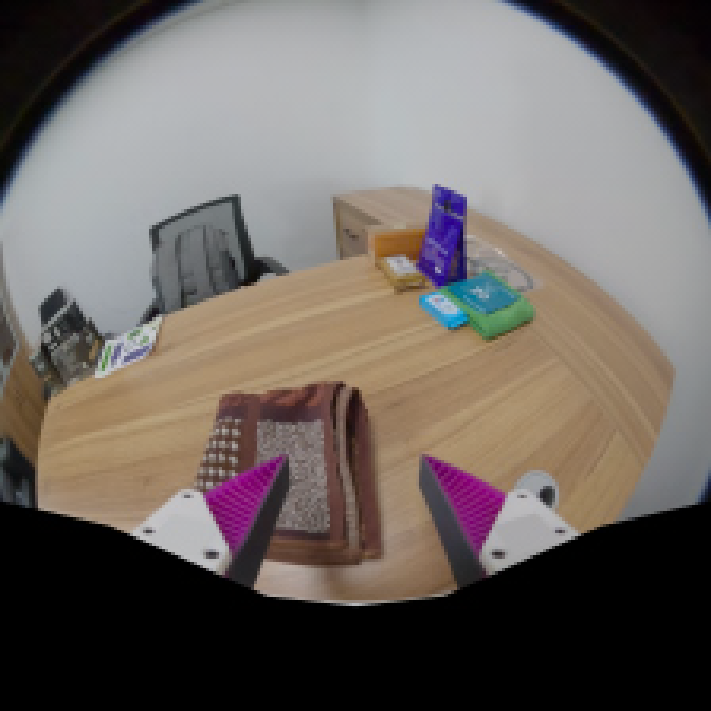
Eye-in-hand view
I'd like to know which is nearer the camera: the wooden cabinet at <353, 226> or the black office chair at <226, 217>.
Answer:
It looks like the black office chair is nearer.
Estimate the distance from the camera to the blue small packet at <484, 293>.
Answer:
It's roughly 45.8 cm from the lens.
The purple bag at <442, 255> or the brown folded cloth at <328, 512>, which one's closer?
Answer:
That would be the brown folded cloth.
